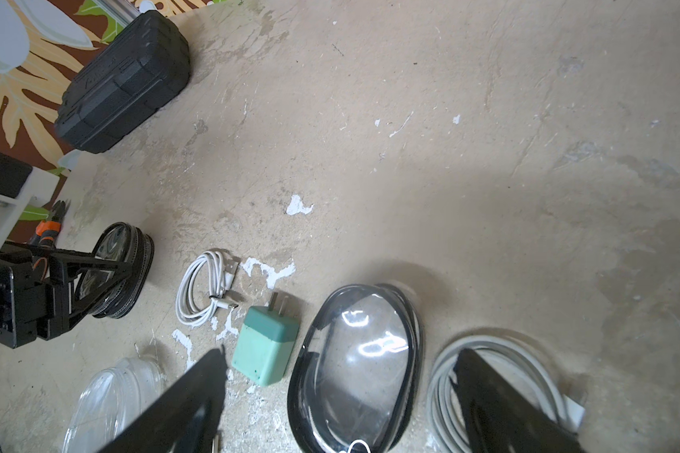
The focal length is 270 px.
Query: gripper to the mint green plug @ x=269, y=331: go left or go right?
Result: left
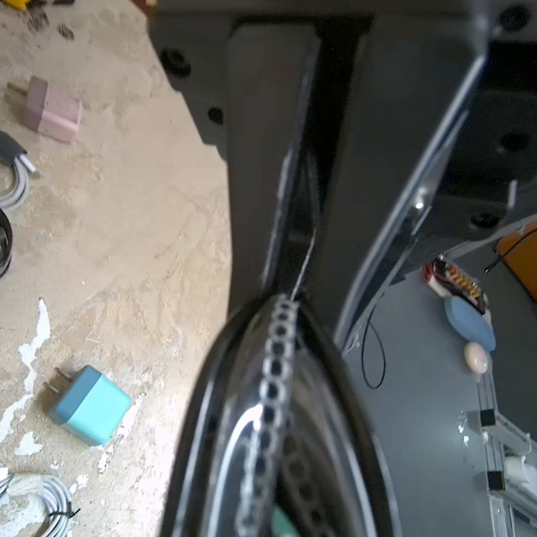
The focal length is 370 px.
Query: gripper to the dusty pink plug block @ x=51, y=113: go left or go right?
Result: left
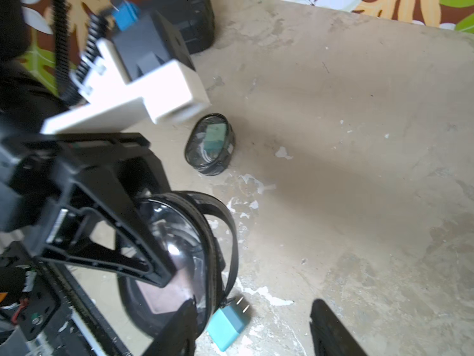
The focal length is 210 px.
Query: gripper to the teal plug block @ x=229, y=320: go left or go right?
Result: left
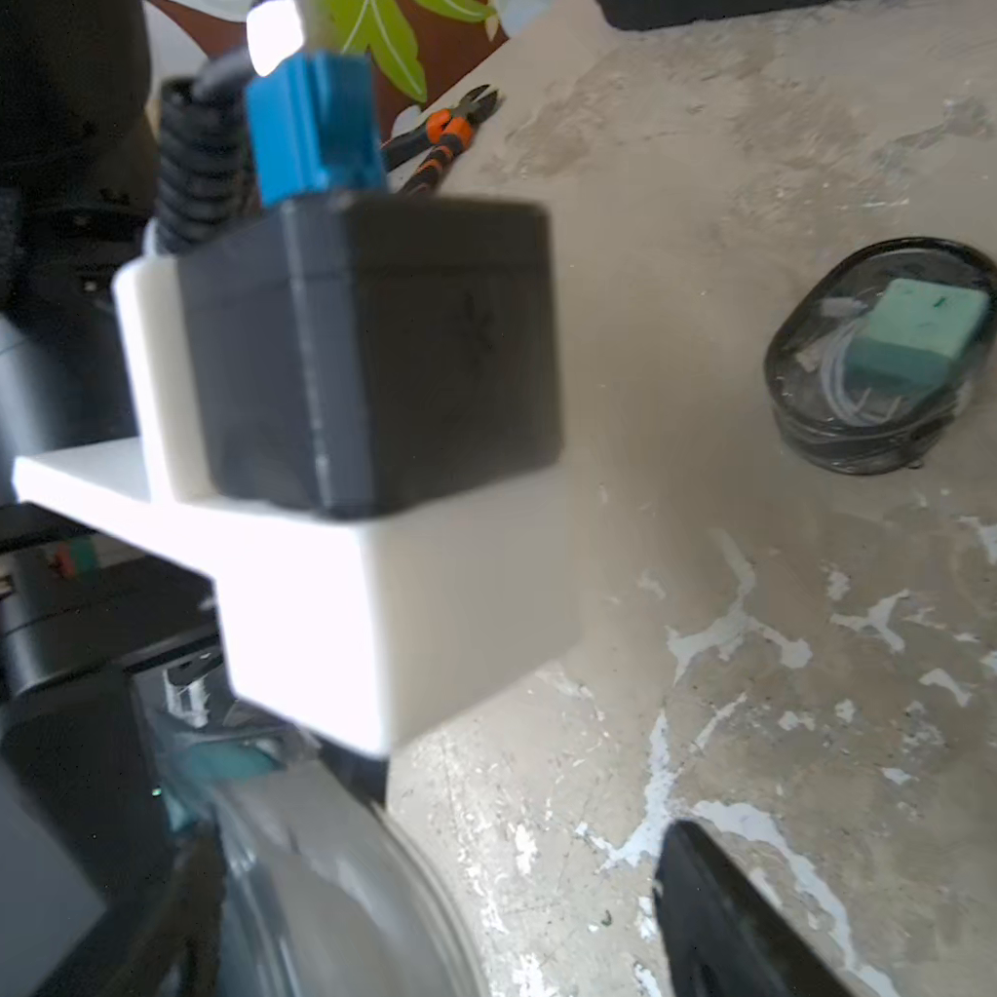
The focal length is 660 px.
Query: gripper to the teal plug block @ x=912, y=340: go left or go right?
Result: right
